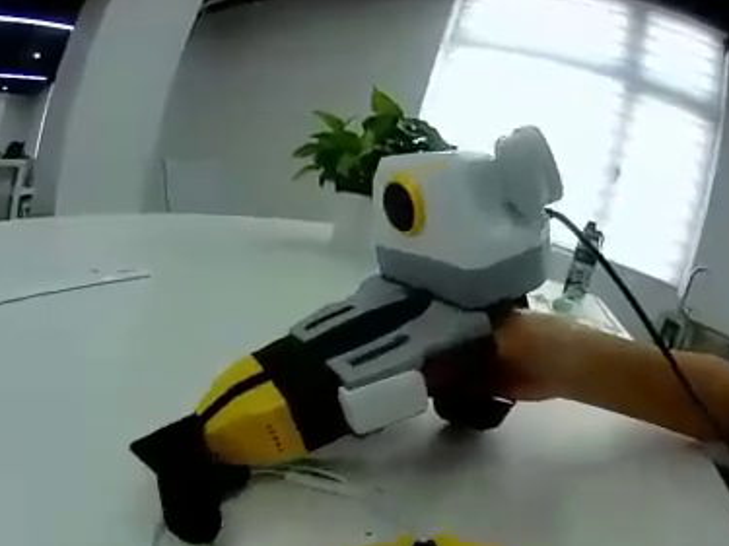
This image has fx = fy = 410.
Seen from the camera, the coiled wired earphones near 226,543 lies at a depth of 11.3 cm.
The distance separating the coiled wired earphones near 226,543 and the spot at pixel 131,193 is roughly 273.3 cm.
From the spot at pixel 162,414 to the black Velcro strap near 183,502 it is 8.3 cm.
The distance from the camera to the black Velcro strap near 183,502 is 10.9 cm.
